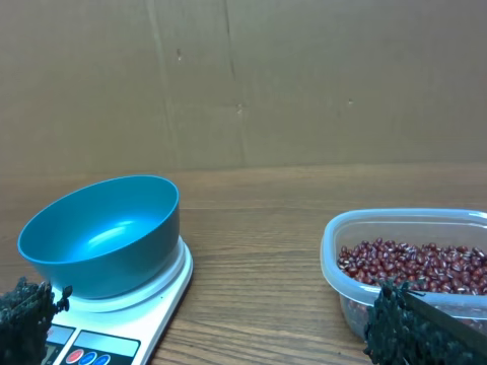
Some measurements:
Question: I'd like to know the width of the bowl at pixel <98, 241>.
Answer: 13.8 centimetres

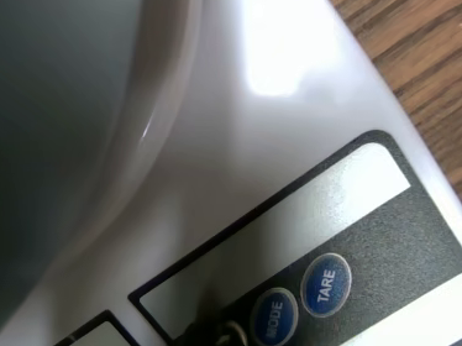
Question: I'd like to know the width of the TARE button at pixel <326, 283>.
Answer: 1.1 centimetres

